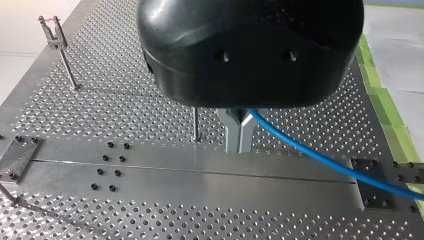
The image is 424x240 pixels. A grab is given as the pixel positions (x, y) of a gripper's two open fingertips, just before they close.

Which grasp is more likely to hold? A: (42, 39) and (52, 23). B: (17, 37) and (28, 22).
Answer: A

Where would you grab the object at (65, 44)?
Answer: [[33, 31], [72, 31]]

